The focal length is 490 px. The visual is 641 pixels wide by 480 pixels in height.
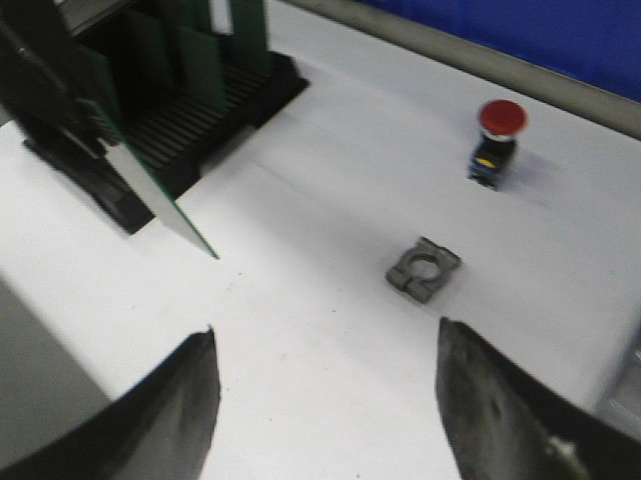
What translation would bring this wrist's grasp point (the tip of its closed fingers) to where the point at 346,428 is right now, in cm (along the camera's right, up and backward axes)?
(1.7, -11.2, -23.9)

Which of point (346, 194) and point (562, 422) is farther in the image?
point (346, 194)

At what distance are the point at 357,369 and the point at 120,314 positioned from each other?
0.683 ft

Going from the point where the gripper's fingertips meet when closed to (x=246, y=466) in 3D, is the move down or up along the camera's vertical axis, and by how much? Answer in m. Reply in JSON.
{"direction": "down", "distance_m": 0.135}

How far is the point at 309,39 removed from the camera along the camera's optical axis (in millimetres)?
619

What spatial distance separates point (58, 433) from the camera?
1.229ft

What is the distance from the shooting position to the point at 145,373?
395 mm

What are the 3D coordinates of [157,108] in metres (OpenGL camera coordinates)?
(-0.172, 0.129, -0.534)

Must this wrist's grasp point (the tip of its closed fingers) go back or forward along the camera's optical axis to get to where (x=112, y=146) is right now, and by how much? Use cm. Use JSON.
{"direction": "forward", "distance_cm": 7.9}

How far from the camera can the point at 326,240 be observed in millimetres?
449

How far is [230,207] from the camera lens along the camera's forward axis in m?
0.48

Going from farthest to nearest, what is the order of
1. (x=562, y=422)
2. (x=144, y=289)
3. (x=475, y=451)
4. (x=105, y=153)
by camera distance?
(x=144, y=289) > (x=105, y=153) > (x=475, y=451) > (x=562, y=422)

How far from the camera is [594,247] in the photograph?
416 millimetres

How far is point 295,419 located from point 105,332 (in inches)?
7.07

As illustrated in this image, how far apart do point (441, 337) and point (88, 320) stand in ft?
1.29

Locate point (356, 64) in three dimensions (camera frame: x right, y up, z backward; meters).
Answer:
(0.045, 0.194, -0.584)

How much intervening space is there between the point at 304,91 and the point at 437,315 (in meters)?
0.30

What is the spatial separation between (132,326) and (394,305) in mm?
220

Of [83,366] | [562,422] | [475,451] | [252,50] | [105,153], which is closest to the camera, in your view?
[562,422]

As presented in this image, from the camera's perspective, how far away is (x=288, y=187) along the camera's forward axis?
48.9cm

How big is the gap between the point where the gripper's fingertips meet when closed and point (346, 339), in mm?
283

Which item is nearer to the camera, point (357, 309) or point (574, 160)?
point (357, 309)

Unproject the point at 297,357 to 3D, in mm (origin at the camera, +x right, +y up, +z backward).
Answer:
(-15, -102, -389)

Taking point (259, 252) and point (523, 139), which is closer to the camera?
point (259, 252)

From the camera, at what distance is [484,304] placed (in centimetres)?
39.8

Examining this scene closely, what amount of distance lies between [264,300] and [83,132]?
257 millimetres

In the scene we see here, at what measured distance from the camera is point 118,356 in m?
0.41
